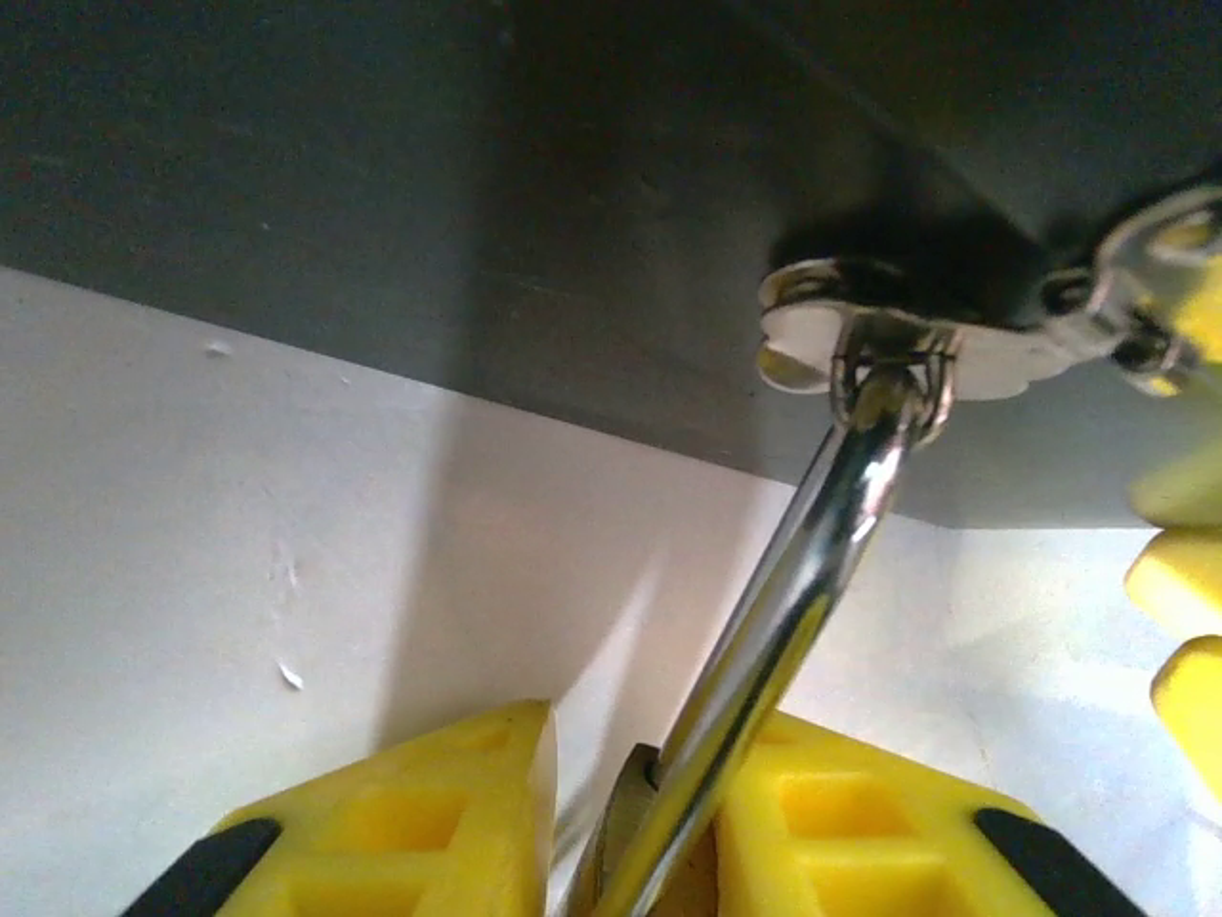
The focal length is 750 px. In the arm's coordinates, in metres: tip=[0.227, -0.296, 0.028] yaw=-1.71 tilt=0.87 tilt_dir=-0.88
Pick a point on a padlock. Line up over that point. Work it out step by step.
Padlock: at (800, 574)
Going straight down, the gripper lands at: (570, 716)
Gap right in the image: about -0.015 m, after correcting for the viewing angle (in raw pixels, the point is right of the landing spot)
Gap up in the image: about 0.021 m
Image right, in the arm's axes = (cos(yaw), sin(yaw)) = (cos(-1.71), sin(-1.71)) = (-0.139, -0.990)
Image up, in the arm's axes = (-sin(yaw), cos(yaw)) = (0.990, -0.139)
Move = gap right * image right + gap up * image up = -0.015 * (-0.139, -0.990) + 0.021 * (0.990, -0.139) = (0.023, 0.012) m
New position = tip + move = (0.227, -0.296) + (0.023, 0.012) = (0.250, -0.284) m
Length of the move = sqrt(0.023^2 + 0.012^2) = 0.026 m
Lined up to begin with (within 0.02 m)? 0.026 >= 0.02, so no
